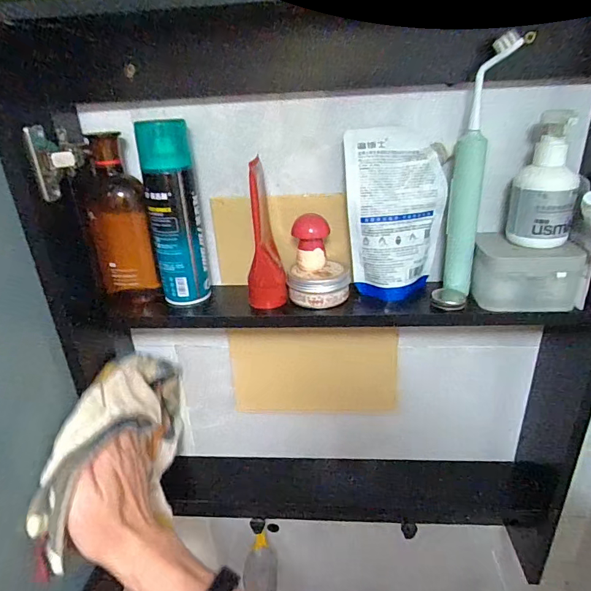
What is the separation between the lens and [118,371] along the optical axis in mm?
450

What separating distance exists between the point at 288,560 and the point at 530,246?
28.62 inches

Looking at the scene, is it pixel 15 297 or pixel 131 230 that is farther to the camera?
pixel 131 230

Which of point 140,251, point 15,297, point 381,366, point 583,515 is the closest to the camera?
point 15,297

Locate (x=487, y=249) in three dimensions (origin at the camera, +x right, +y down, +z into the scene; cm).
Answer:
(19.3, -4.6, 43.2)

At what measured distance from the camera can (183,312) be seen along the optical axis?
494mm

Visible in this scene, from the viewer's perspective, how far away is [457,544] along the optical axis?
0.83 meters

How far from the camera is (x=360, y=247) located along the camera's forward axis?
0.45m

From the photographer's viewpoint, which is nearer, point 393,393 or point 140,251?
point 140,251

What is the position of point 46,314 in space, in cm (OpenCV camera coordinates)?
(-22.6, 1.7, 39.2)

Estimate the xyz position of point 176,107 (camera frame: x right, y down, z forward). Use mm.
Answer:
(-121, -192, 438)

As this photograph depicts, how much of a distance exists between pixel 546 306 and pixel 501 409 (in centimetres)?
22.7

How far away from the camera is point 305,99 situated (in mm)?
431

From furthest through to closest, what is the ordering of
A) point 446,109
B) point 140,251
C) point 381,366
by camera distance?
point 381,366, point 140,251, point 446,109

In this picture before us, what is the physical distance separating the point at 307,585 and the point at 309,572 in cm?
2.2

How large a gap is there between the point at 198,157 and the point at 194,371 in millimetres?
278

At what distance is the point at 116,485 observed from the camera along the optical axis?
0.40 meters

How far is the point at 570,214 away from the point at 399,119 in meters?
0.18

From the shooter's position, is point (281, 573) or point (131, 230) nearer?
point (131, 230)

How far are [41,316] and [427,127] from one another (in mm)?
406

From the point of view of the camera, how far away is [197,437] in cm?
63.3

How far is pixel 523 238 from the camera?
1.357 ft

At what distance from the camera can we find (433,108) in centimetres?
42.5
